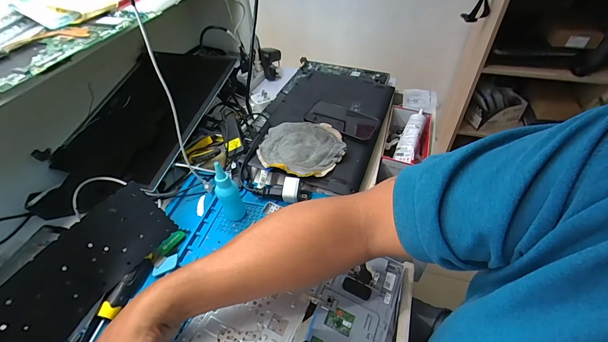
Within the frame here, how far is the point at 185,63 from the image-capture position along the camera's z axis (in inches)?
27.37

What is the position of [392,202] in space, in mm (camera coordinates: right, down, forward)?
(89, 32, 300)

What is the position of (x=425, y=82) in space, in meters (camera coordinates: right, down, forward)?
(0.581, -0.423, 1.442)

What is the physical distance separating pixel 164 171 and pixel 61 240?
18.5cm

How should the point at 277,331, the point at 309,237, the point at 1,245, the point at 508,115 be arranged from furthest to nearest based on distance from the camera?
1. the point at 508,115
2. the point at 1,245
3. the point at 277,331
4. the point at 309,237

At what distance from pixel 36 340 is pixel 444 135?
56.36 inches

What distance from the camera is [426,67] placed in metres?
1.334

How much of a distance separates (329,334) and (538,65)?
3.495ft

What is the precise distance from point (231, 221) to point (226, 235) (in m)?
0.027

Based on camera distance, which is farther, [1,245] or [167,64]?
[167,64]

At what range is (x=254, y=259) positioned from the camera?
1.051ft

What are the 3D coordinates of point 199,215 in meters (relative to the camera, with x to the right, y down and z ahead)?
(-0.186, 0.080, 0.534)

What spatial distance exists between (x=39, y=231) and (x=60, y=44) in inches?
13.43

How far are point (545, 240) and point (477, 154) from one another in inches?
3.58

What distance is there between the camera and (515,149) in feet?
0.803

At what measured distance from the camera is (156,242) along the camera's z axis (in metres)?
0.463

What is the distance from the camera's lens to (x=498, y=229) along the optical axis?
8.85 inches

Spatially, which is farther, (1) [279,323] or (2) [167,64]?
(2) [167,64]

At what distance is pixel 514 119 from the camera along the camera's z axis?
1.173 metres

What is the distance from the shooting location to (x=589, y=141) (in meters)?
0.192

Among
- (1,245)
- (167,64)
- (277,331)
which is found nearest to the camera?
(277,331)

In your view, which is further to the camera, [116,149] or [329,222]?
[116,149]

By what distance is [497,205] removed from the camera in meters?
0.227
